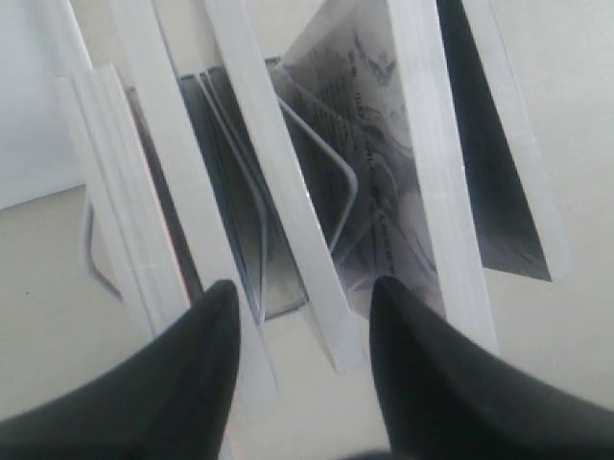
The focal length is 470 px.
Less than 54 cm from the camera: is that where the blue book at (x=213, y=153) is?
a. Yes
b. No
a.

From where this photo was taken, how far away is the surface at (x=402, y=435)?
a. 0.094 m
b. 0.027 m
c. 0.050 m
a.

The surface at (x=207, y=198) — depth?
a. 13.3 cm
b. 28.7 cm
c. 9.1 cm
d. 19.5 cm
a.

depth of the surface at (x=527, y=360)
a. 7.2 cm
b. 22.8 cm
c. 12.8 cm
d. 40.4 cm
d.

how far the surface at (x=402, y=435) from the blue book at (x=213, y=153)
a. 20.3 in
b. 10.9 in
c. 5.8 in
b.

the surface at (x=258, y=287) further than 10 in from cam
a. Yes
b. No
a.

